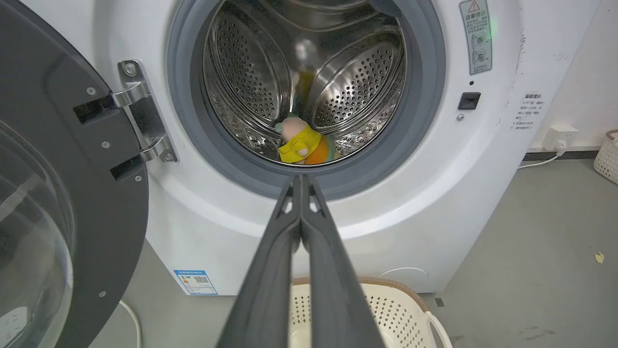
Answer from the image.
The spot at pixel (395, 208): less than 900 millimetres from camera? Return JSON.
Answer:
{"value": true}
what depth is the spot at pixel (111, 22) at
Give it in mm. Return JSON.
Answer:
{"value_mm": 246}
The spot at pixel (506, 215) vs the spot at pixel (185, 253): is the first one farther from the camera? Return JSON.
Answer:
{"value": true}
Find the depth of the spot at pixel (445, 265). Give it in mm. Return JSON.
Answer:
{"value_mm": 473}
